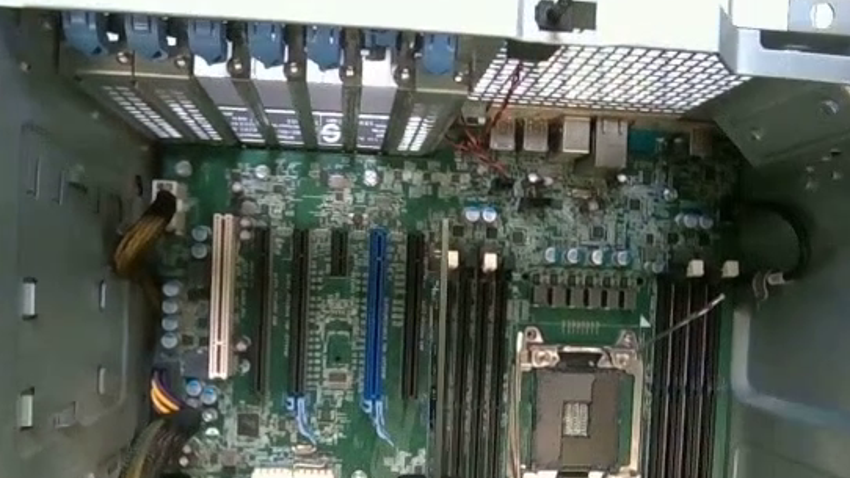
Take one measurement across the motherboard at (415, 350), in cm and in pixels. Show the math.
Real size ≈ 32.1 cm
Opposite edges: (157, 350), (726, 351)
Size in the image = √((726 - 157)² + (351 - 350)²) = 569 px
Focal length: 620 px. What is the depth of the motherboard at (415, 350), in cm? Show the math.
Depth = focal length · real size / size in the image = 620 · 32.1 / 569 = 35.0 cm
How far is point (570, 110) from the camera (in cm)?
30.9
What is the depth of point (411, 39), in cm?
22.4
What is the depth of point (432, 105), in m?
0.247
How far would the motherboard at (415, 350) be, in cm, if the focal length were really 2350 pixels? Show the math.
Depth = focal length · real size / size in the image = 2350 · 32.1 / 569 = 132.6 cm
